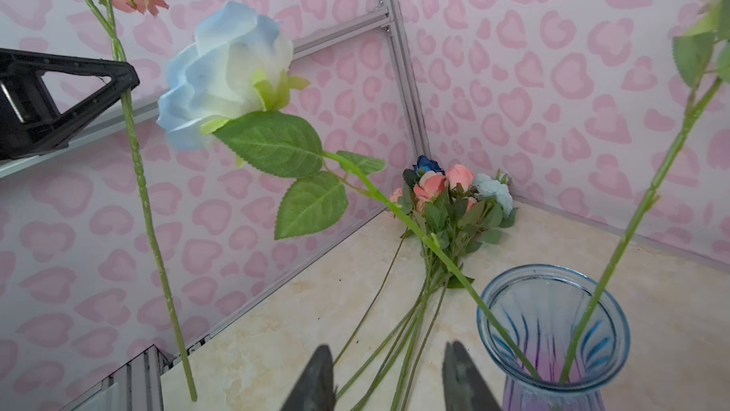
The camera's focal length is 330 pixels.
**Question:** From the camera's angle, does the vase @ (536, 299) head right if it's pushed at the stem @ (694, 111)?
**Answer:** yes

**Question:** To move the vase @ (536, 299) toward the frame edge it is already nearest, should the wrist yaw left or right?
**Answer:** left

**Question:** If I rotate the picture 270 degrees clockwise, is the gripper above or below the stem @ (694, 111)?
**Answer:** below

